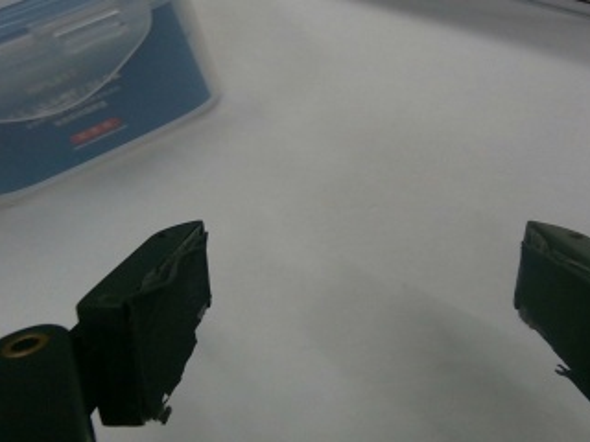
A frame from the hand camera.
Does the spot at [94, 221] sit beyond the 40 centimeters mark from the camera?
No.
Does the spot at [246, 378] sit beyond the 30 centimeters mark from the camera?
No.
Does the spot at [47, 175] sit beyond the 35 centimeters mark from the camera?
No.
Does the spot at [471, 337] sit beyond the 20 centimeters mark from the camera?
No.
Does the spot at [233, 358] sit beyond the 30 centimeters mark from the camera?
No.
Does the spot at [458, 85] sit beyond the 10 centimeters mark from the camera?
Yes.
